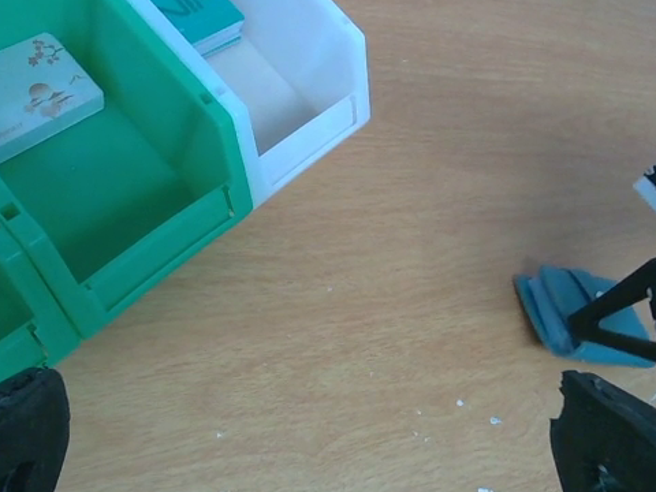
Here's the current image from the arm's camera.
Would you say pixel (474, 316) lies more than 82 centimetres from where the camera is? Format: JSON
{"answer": false}
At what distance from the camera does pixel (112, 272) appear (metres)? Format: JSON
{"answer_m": 0.260}
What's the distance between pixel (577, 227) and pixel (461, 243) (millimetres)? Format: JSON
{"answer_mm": 134}
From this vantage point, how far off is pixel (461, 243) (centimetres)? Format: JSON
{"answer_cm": 42.1}
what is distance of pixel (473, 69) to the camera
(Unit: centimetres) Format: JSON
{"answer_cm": 50.1}
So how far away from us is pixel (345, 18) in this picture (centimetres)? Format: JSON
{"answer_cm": 34.1}
